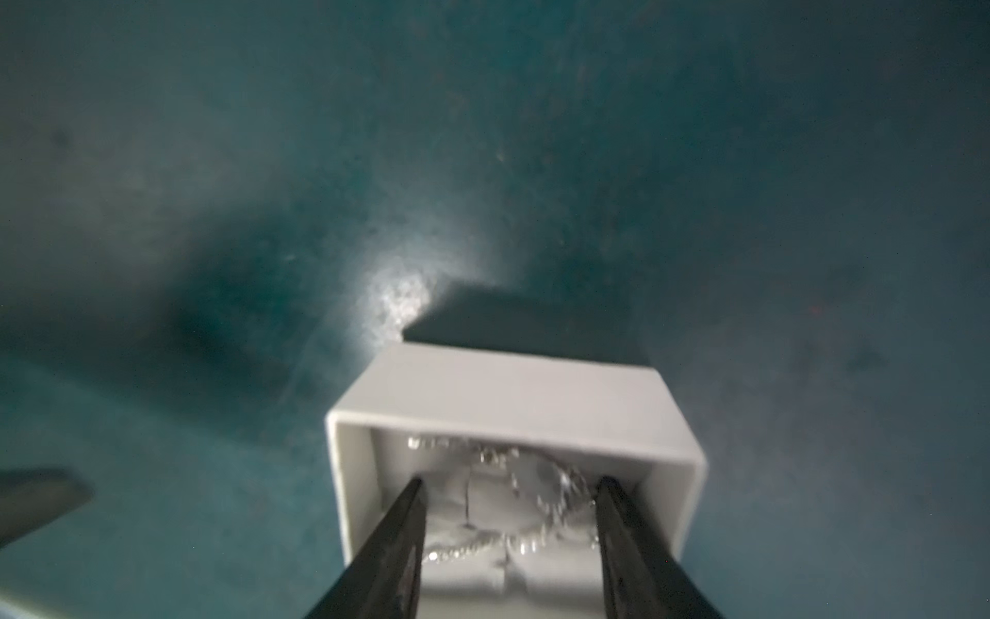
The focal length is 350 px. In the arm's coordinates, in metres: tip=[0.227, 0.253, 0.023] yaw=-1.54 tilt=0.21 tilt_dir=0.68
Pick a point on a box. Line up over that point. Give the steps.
Box: pixel (599, 413)
Spot straight below the gripper: (506, 501)
Gap right in the image ≈ 0.022 m
Gap up in the image ≈ 0.032 m
Image right, in the arm's axes = (cos(yaw), sin(yaw)) = (cos(-1.54), sin(-1.54)) = (0.031, -1.000)
Image up, in the arm's axes = (-sin(yaw), cos(yaw)) = (1.000, 0.031)
Move = gap right × image right + gap up × image up = 0.022 × (0.031, -1.000) + 0.032 × (1.000, 0.031) = (0.033, -0.021) m
New position = tip + move = (0.227, 0.253) + (0.033, -0.021) = (0.260, 0.232) m
Length of the move = √(0.033² + (-0.021)²) = 0.039 m
Lined up already (within 0.02 m)? 0.039 ≥ 0.02, so no
